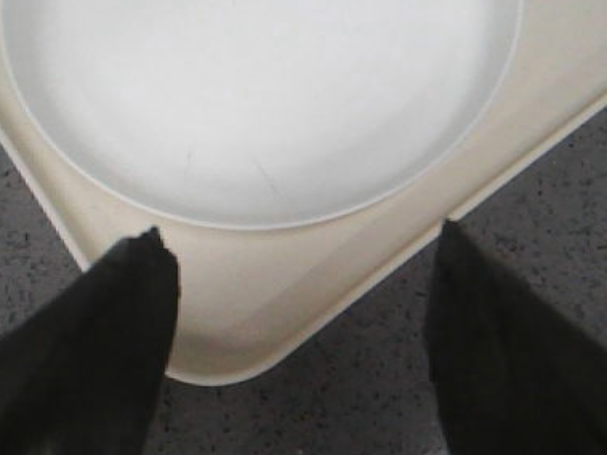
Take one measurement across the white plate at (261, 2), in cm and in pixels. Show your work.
True size ≈ 18.4 cm
Edges: (2, 2), (521, 2)
Size in pixels = 521 - 2 = 519 px
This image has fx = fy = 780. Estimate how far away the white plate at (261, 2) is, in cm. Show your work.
Depth = focal length × true size / size in pixels = 780 × 18.4 / 519 = 27.7 cm
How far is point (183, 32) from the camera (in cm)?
29.3
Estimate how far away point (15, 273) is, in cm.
26.3
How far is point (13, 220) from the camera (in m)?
0.270
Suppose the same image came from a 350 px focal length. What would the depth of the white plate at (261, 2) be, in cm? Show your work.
Depth = focal length × true size / size in pixels = 350 × 18.4 / 519 = 12.4 cm
